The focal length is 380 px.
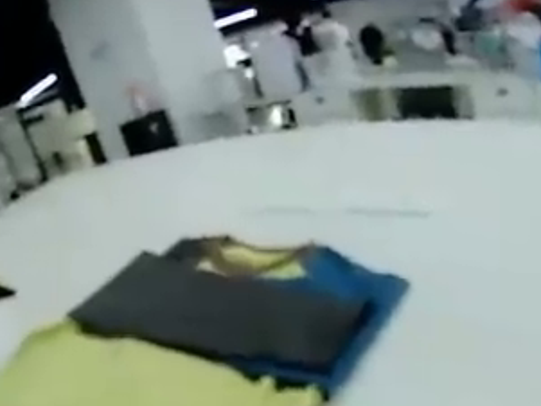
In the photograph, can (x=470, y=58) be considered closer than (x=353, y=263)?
No

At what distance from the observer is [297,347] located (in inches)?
10.24

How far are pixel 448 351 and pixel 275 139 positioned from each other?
0.93 meters

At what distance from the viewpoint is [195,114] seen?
3.09 meters

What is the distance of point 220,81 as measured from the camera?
2.81 m

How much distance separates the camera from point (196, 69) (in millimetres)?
3151

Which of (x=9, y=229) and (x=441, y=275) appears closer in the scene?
(x=441, y=275)

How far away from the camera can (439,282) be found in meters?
0.32

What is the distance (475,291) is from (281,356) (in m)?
0.19

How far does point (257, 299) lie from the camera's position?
1.107 feet

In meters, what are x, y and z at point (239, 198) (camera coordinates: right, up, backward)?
(-0.054, 0.008, -0.668)

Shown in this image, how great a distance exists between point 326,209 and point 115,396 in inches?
14.85

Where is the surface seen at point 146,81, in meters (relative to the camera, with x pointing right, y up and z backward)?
(-0.949, 1.030, -2.860)

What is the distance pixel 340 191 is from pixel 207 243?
235 millimetres

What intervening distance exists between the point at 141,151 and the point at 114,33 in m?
1.10

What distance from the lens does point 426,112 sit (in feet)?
10.43

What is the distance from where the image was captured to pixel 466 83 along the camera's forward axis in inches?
79.24

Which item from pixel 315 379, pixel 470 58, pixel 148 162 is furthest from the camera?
pixel 470 58

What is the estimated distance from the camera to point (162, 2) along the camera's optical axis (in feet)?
9.37

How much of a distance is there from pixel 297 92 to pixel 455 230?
90.17 inches

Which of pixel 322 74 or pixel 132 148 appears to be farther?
pixel 132 148

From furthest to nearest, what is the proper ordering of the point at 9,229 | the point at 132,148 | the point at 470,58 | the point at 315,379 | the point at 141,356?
the point at 470,58 > the point at 132,148 > the point at 9,229 > the point at 141,356 > the point at 315,379

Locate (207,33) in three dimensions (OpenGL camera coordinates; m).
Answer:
(-0.507, 1.650, -3.322)
